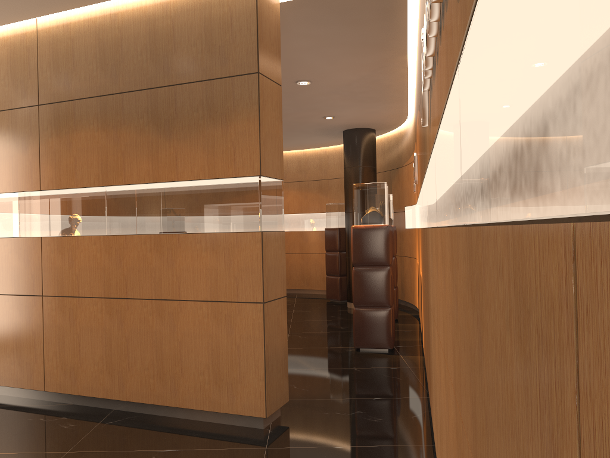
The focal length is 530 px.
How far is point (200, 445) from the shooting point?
3612 mm

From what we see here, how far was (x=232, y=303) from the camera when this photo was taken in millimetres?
3907

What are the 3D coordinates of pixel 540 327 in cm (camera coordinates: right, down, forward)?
(23, 10, 52)

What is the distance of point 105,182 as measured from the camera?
14.3 ft

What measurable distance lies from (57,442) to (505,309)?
12.7 feet

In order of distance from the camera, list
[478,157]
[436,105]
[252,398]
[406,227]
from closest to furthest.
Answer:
[478,157]
[436,105]
[252,398]
[406,227]

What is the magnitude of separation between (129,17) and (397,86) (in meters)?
3.73

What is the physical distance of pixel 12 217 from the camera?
474cm

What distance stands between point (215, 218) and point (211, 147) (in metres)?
0.54

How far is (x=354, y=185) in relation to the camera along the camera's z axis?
6.33 meters

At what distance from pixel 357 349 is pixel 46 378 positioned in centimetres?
341

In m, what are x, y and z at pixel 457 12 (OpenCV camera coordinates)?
(0.37, -0.52, 1.27)

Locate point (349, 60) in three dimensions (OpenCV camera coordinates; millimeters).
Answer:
(495, -1853, 5817)

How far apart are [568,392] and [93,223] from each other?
4.43m

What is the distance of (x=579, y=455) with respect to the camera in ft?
1.36

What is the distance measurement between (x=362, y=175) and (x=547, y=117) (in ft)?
30.4

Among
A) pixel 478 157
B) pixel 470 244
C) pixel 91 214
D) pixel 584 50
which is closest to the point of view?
pixel 584 50

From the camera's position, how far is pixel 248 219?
386 cm

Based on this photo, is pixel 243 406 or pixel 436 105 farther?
pixel 243 406

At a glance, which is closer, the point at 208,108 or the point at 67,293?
the point at 208,108

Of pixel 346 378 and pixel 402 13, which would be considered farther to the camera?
pixel 346 378

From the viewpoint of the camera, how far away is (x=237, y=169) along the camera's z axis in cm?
389

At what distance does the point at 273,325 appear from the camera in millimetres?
3950
